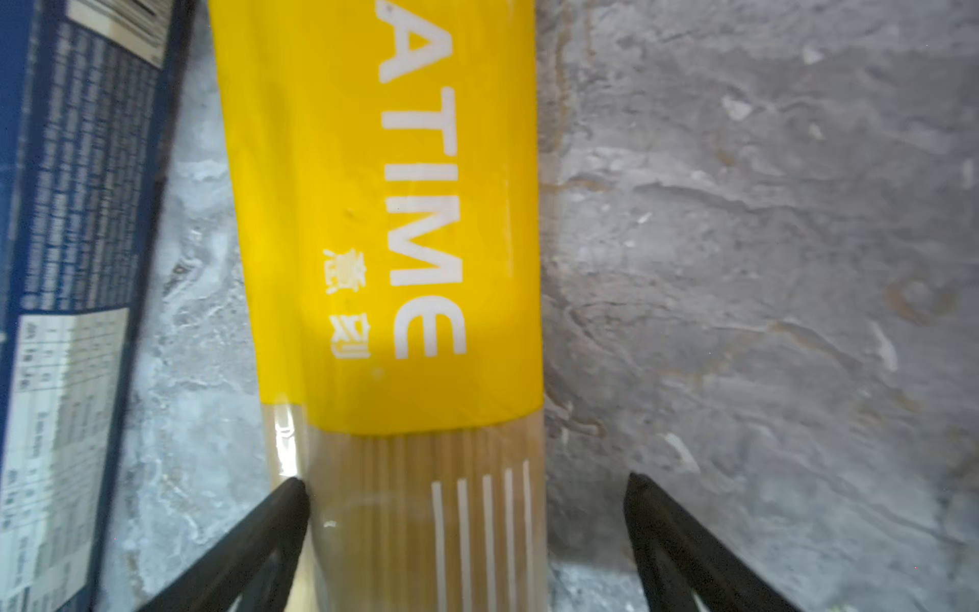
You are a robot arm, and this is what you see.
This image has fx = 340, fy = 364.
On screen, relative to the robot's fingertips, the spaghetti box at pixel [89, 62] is higher.
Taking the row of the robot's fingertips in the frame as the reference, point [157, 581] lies below it.
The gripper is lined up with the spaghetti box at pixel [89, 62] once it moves 9 centimeters left and 10 centimeters up.
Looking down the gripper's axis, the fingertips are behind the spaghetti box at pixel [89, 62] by 4 centimeters.
